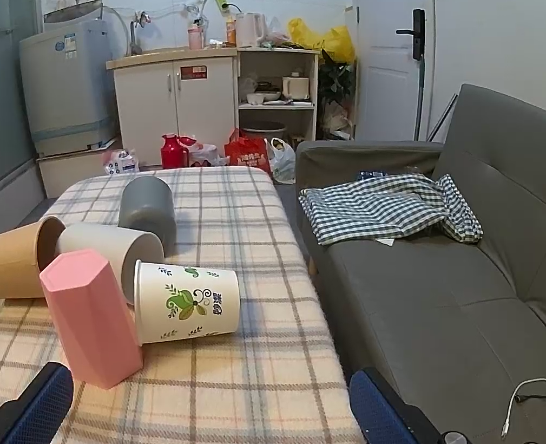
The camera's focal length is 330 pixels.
Input: For pixel x=421, y=112 and the sofa at x=484, y=286, how much farther from the camera is the first? Answer in a sentence.
Output: I'd say 0.518m.
Input: Is it pixel x=308, y=229 or the printed cup at x=186, y=302 that's farther from the camera? Answer in a sentence.
Output: My answer is pixel x=308, y=229.
Input: Of pixel x=0, y=339 and pixel x=40, y=156, which has the smaller depth? Tell me briefly.
Output: Going with pixel x=0, y=339.
Input: Which of these is closer to the viewer: pixel x=193, y=341 or pixel x=61, y=150? Tell me briefly.
Output: Pixel x=193, y=341, it seems.
Input: The printed cup at x=186, y=302 from the sofa at x=484, y=286, distance? Tell me briefly.
Output: Estimated: 0.740m.
Input: What is the true 3D distance from pixel x=193, y=341 to pixel x=438, y=372? Answer in a sentence.
Output: They're about 0.436m apart.
Input: Are the camera and pixel x=438, y=372 more than 0.9m apart?
Output: no
